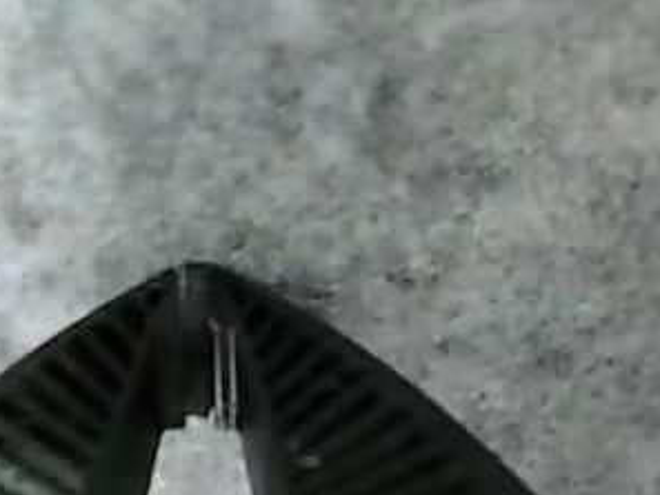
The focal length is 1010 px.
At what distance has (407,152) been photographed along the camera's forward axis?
0.370 ft

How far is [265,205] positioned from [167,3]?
0.03 meters

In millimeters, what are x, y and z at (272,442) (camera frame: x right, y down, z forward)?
(-6, 19, 101)

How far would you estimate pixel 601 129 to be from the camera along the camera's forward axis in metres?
0.11

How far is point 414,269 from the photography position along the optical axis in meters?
0.12

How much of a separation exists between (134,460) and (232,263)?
0.03 metres

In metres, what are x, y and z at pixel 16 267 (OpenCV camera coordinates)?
(-0.036, 0.002, 0.116)

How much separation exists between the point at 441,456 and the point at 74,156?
0.05m

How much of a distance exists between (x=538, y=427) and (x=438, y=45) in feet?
0.17

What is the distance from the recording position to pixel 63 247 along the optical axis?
11.6 cm

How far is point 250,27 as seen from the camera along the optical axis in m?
0.10

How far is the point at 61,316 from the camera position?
0.12 meters

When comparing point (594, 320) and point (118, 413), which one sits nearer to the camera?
point (118, 413)

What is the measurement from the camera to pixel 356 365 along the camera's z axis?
109mm

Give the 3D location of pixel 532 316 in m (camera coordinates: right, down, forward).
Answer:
(0.024, 0.008, 0.125)

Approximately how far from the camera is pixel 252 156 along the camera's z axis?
11.2 centimetres

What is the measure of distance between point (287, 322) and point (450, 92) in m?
0.03

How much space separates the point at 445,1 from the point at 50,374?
0.06 m

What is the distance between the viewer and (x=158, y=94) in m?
0.11
